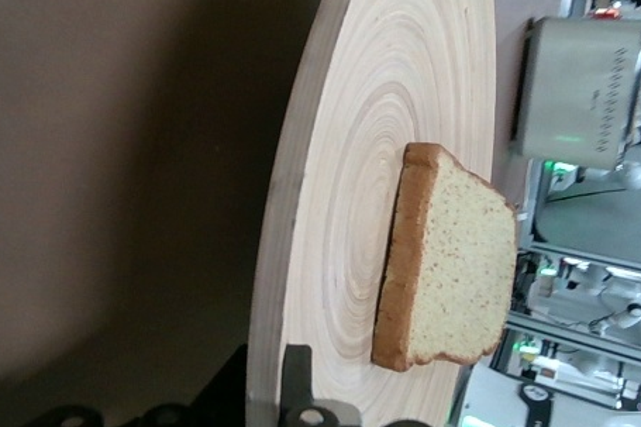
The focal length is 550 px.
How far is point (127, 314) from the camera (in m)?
0.167
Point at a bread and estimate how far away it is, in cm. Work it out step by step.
Location: (444, 262)
Endpoints: (432, 360), (467, 171)
Size in the image = √((467 - 432)² + (360 - 171)²) = 192 px
Physical size ≈ 10.3 cm
Depth = focal length · physical size / size in the image = 550 · 10.3 / 192 = 29.5 cm
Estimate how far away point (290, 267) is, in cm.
12.5
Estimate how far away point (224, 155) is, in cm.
20.0
